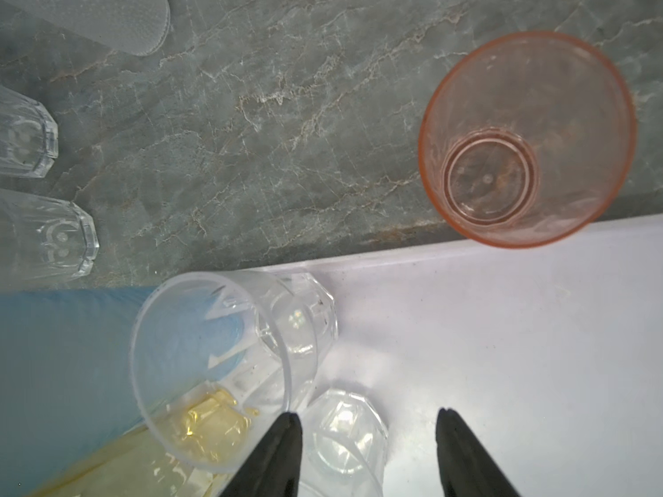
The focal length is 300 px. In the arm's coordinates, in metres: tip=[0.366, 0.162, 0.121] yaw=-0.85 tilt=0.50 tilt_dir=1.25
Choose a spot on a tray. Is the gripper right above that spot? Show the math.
Tray: at (597, 359)
Where the gripper would land: (408, 329)
Offset right in the image ≈ 0.110 m
Offset up in the image ≈ -0.010 m
Image right, in the arm's axes = (cos(yaw), sin(yaw)) = (cos(-0.85), sin(-0.85)) = (0.660, -0.751)
Image up, in the arm's axes = (-sin(yaw), cos(yaw)) = (0.751, 0.660)
Move = offset right × image right + offset up × image up = 0.110 × (0.660, -0.751) + (-0.010) × (0.751, 0.660) = (0.065, -0.089) m
Goal = tip + move = (0.366, 0.162) + (0.065, -0.089) = (0.431, 0.073) m
Distance to move = √(0.065² + (-0.089)²) = 0.110 m
Lined up (within 0.02 m)? 0.110 ≥ 0.02, so no
